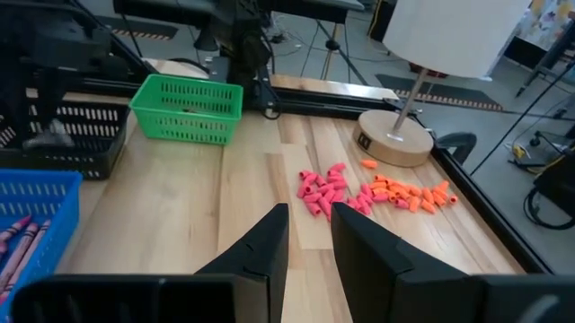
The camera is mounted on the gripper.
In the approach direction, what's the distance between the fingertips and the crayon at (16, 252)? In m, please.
0.121 metres

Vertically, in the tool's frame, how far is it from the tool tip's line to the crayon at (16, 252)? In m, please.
Down: 0.112 metres

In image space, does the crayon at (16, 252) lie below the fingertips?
Yes

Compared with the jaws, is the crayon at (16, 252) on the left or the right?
Left

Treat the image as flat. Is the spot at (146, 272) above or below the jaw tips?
Below

